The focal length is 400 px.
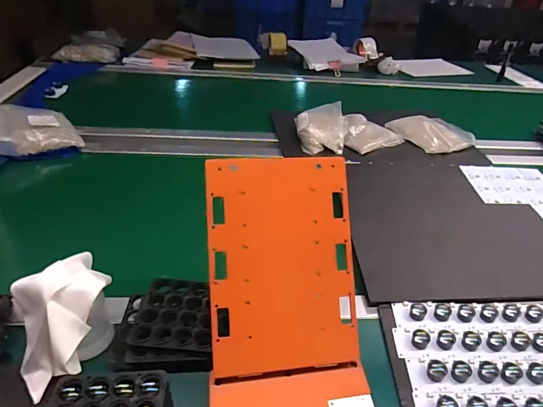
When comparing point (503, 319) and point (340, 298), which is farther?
point (503, 319)

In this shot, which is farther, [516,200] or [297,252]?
[516,200]

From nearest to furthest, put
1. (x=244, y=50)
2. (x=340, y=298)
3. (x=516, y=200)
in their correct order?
1. (x=340, y=298)
2. (x=516, y=200)
3. (x=244, y=50)

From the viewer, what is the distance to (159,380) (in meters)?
0.39

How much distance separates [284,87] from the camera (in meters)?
1.32

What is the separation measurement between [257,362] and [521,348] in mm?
341

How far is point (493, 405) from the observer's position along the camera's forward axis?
425 mm

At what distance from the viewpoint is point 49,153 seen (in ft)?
2.80

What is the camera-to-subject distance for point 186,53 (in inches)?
53.13

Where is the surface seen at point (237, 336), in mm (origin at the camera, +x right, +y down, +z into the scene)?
(-35, 141, 425)

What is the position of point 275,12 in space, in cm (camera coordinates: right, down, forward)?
(2.7, -116.3, 241.4)

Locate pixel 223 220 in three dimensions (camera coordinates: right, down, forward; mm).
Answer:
(-51, 18, 438)

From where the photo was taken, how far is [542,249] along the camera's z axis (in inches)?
25.76

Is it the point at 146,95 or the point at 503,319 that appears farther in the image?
the point at 146,95

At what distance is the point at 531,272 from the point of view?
627 millimetres

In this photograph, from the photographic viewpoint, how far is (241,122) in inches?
53.59

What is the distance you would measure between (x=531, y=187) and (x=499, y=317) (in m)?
0.38

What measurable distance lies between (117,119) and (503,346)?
1.16 meters

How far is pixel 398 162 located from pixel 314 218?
467 millimetres

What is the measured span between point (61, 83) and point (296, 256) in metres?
1.01

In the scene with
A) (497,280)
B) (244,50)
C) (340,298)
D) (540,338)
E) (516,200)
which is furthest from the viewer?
(244,50)

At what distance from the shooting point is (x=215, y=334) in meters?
0.42

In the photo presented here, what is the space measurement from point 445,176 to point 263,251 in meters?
0.53
